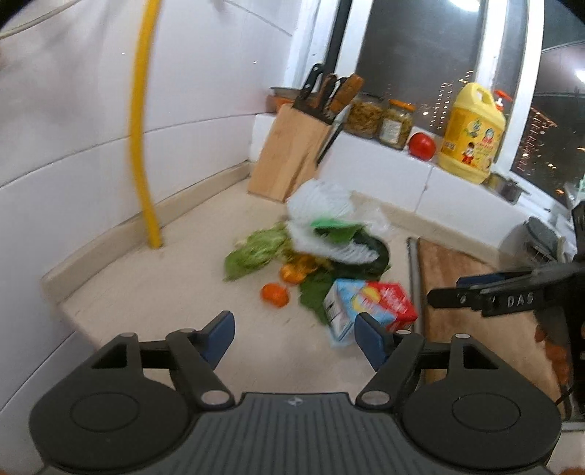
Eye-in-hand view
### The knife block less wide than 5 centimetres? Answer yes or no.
No

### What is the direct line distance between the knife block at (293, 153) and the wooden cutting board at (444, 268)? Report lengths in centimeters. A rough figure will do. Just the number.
38

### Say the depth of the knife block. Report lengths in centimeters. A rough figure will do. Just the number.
53

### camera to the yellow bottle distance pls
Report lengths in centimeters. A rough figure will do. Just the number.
47

